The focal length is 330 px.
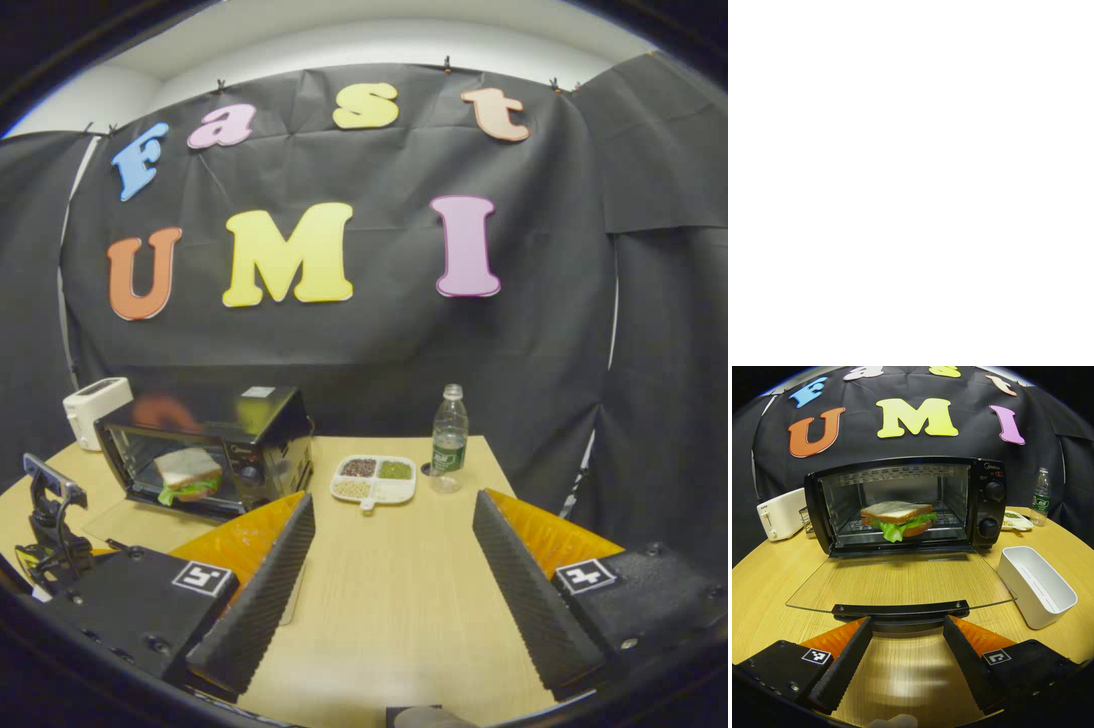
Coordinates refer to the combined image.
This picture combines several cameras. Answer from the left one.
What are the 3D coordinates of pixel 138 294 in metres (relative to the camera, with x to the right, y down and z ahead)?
(-0.693, -0.240, 0.789)

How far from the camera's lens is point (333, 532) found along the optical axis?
446 mm

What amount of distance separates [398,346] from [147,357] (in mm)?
750

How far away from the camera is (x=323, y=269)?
0.764 metres

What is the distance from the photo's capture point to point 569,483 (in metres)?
0.838

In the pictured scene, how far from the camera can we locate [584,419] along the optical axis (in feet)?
2.542

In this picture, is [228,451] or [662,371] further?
[662,371]

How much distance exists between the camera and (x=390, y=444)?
0.728 m

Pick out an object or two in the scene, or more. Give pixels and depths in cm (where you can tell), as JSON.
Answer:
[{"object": "oven", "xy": [246, 425], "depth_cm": 43.6}, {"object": "water bottle", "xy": [449, 440]}, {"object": "sandwich", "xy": [187, 474], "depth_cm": 46.6}, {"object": "divided dish", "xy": [374, 478], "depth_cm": 58.3}]

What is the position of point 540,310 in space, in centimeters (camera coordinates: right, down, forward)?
(44.3, -15.6, 72.5)

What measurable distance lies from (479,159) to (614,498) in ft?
3.689

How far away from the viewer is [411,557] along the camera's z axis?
0.383m

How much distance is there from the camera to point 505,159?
630 millimetres

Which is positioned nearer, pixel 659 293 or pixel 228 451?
pixel 228 451

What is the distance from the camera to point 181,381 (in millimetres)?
837

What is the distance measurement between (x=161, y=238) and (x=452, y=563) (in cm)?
110.7

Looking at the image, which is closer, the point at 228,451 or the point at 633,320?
the point at 228,451

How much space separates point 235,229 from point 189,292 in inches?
9.28
